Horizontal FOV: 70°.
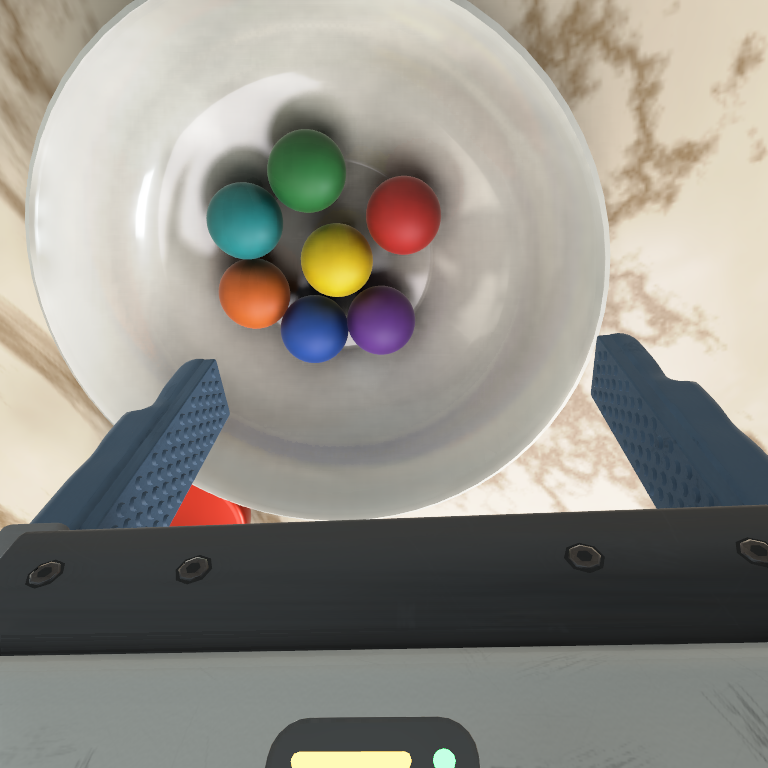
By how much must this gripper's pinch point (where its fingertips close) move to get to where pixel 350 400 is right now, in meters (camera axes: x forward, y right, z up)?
(0.080, -0.021, -0.010)

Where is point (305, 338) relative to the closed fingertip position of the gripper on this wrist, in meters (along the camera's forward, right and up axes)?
(0.047, -0.036, 0.015)

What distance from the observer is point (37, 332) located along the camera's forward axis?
0.826ft

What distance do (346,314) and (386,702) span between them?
0.627 feet

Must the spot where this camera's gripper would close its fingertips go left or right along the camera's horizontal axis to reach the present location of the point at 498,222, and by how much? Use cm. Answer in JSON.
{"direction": "right", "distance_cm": 3.7}

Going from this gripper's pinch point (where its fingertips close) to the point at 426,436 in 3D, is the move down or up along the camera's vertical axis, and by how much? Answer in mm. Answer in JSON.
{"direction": "down", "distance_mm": 25}

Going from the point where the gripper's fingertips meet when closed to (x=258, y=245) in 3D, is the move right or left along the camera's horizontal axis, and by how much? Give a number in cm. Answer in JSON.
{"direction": "left", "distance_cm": 5.1}

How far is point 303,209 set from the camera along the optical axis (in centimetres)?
19.3

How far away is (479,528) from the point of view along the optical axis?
7.4 centimetres

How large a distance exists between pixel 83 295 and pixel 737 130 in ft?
0.798

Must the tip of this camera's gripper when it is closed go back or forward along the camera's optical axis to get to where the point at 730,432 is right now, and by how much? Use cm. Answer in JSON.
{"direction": "back", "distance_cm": 5.5}

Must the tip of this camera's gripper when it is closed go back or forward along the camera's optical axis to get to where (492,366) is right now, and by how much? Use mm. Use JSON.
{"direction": "forward", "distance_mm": 58}

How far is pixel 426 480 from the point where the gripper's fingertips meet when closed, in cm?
7.0

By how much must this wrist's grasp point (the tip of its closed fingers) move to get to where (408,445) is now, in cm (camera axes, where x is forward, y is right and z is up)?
(7.0, 0.5, -2.9)

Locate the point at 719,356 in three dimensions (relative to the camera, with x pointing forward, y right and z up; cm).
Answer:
(24.4, 15.0, 1.2)

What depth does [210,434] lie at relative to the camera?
6.13 inches

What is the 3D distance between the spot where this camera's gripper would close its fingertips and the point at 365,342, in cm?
5.2

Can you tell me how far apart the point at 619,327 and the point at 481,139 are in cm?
10.6

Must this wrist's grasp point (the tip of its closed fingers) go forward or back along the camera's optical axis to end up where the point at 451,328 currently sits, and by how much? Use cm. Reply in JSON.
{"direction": "forward", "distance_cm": 6.4}

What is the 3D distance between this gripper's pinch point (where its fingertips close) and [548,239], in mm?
73
